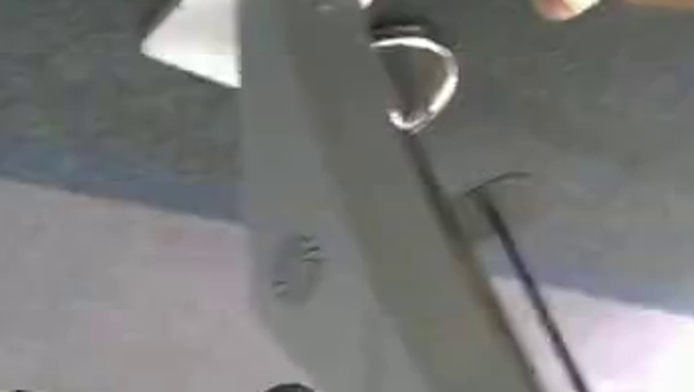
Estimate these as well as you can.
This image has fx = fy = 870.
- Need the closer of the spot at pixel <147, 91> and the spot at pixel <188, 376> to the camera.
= spot at pixel <147, 91>
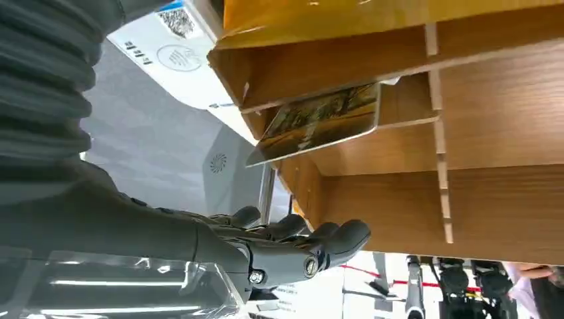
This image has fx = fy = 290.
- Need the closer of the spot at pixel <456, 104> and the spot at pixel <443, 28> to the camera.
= spot at pixel <443, 28>
